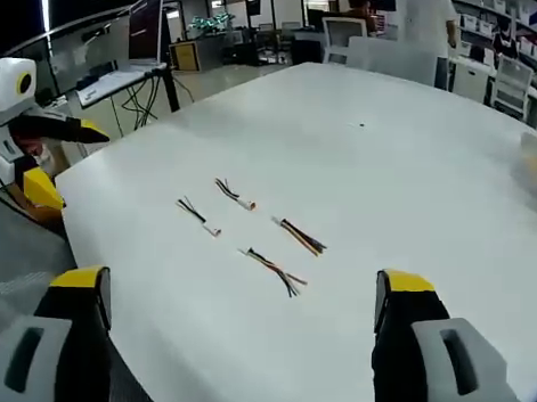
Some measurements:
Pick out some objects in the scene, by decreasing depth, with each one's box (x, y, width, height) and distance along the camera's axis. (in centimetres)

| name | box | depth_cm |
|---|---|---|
| green potted plant | [188, 13, 47, 25] | 471.6 |
| computer monitor | [307, 8, 20, 23] | 381.4 |
| white office chair | [323, 17, 44, 50] | 197.8 |
| white office chair | [345, 38, 92, 49] | 85.4 |
| white desk | [76, 71, 71, 37] | 61.9 |
| multicolored wire bundle | [272, 218, 54, 38] | 26.0 |
| multicolored wire bundle | [239, 247, 68, 50] | 23.1 |

